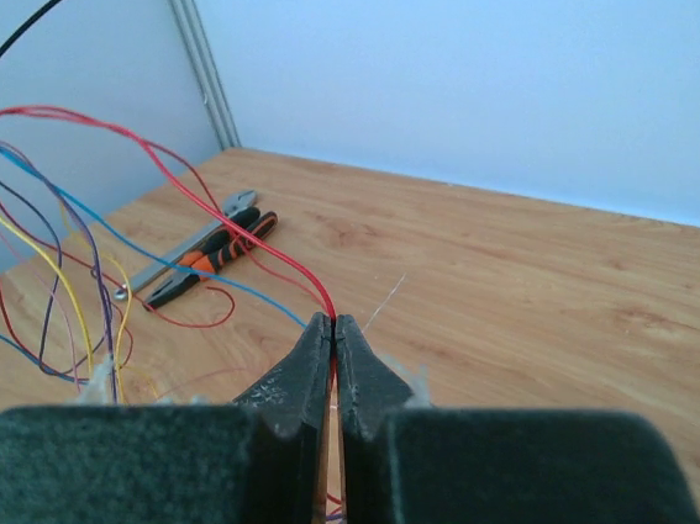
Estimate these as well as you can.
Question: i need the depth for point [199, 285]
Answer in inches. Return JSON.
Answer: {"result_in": 21.6}

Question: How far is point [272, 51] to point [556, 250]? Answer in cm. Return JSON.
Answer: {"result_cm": 53.3}

